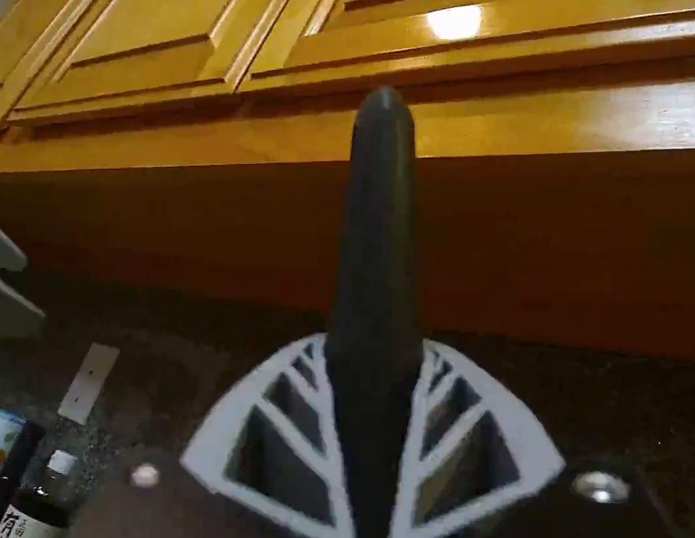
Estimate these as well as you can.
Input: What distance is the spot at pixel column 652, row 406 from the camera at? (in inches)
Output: ~19.9 in
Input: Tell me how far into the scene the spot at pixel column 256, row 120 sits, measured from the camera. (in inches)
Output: ~19.7 in
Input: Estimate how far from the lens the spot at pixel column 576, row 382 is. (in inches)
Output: ~21.6 in
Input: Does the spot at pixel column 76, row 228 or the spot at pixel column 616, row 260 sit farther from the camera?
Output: the spot at pixel column 76, row 228
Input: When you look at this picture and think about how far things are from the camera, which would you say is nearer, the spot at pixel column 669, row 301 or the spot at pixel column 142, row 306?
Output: the spot at pixel column 669, row 301
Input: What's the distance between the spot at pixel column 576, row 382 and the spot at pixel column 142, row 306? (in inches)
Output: ~24.4 in
